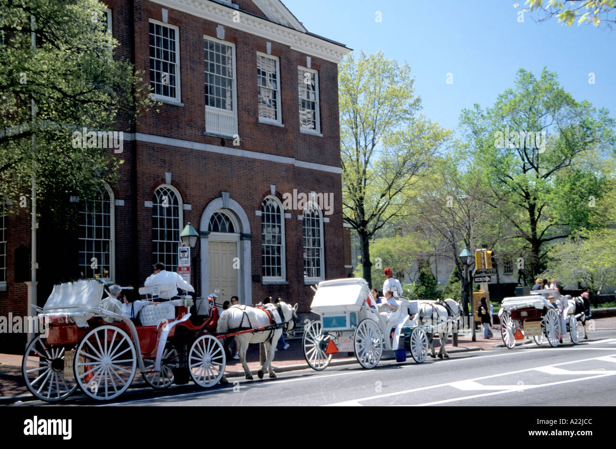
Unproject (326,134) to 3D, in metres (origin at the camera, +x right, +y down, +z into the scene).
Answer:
(0.78, -3.74, 27.19)

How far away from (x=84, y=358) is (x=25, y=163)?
585 centimetres

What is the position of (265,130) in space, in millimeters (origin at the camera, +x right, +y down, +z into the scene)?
(-1558, -3448, 24031)

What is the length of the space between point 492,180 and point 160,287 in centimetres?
3738

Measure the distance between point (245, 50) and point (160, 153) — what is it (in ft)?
18.6

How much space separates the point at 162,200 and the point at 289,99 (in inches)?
284

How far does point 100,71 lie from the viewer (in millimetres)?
15195

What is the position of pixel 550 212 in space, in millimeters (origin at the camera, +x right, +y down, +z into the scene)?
(17070, -833, 45969)

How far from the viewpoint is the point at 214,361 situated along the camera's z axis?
1255 cm

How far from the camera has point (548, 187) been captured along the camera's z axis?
4506 centimetres

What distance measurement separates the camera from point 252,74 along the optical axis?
23.8 metres

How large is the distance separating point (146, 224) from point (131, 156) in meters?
2.17

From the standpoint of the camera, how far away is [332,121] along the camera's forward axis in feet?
90.2

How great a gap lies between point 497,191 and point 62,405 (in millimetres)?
39456

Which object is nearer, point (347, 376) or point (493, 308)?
point (347, 376)

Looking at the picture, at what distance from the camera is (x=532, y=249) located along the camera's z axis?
45.8 metres

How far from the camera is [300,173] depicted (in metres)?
25.8

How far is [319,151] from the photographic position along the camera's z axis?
87.9 ft

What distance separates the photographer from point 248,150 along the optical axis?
23328 millimetres

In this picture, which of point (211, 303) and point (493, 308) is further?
point (493, 308)
